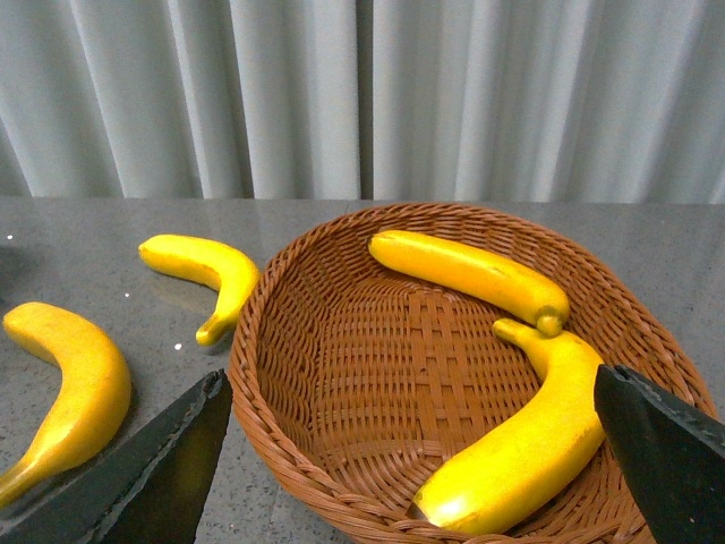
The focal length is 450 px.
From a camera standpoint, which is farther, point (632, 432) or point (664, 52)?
point (664, 52)

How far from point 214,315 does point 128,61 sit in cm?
40.8

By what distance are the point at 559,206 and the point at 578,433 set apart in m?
0.475

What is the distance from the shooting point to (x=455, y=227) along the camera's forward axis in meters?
0.428

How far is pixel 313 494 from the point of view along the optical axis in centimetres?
17.2

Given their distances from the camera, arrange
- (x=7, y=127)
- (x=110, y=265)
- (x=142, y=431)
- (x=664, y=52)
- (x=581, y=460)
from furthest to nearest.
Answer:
(x=7, y=127)
(x=664, y=52)
(x=110, y=265)
(x=581, y=460)
(x=142, y=431)

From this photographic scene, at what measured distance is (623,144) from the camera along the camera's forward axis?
0.611m

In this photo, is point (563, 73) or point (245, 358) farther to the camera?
point (563, 73)

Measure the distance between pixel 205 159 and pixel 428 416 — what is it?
1.647ft

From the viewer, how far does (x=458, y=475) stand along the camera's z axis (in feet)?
0.671

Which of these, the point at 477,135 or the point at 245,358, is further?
the point at 477,135

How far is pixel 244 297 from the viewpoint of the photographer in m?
0.365

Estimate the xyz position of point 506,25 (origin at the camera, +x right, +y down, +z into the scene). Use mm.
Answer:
(171, -300, 533)

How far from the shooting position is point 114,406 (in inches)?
10.85

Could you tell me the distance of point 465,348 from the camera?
338 mm

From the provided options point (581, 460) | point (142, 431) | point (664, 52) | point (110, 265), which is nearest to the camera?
point (142, 431)

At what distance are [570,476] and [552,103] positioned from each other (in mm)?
506

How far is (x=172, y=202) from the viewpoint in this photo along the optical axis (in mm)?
645

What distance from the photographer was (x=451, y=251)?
1.269ft

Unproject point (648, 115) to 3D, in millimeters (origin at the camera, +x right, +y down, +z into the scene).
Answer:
(371, -211, 580)

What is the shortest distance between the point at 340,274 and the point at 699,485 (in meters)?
0.344

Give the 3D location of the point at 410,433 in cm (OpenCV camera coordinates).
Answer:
(2.9, 9.4, 27.1)

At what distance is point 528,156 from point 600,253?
0.653 feet
